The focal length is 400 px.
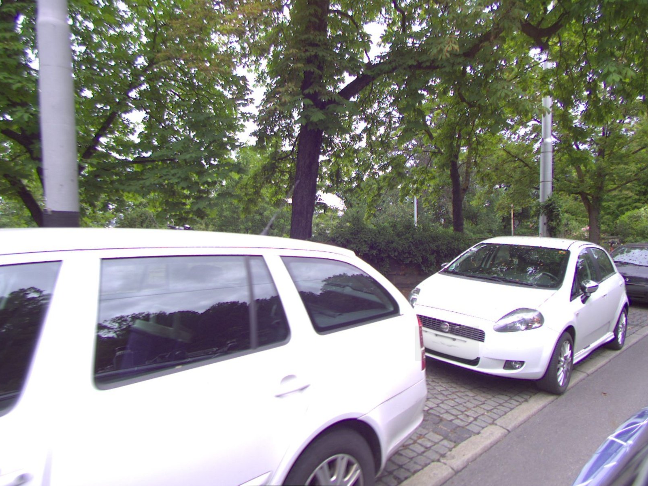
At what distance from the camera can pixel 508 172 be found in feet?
74.2

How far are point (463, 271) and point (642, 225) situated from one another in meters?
21.6

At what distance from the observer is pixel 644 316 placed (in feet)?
27.4

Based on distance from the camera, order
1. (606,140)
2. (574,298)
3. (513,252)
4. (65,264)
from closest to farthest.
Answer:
1. (65,264)
2. (574,298)
3. (513,252)
4. (606,140)

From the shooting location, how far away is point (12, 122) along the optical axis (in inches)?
267

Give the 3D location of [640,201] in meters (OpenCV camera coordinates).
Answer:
(19.68, -2.48, 26.38)

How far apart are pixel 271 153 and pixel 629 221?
20866 mm

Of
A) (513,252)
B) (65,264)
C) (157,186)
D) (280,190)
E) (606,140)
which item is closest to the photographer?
(65,264)

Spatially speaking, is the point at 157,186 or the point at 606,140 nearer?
the point at 157,186

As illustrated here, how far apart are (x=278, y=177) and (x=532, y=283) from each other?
9.15m

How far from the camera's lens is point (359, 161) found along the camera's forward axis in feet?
36.8

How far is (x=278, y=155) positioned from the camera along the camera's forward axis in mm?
10942

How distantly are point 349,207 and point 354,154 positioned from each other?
102 feet

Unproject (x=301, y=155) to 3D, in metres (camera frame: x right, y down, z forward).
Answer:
(-0.49, -1.81, 8.57)

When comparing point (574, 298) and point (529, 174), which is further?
point (529, 174)

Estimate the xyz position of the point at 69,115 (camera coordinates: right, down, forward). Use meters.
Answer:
(-2.01, -0.97, 3.04)

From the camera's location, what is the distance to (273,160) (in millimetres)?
11008

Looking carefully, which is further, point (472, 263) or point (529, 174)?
point (529, 174)

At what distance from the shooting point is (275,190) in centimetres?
1271

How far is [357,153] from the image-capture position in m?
11.1

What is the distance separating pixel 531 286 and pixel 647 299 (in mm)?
7570

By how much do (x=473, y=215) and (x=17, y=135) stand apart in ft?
179

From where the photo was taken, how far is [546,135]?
1474cm
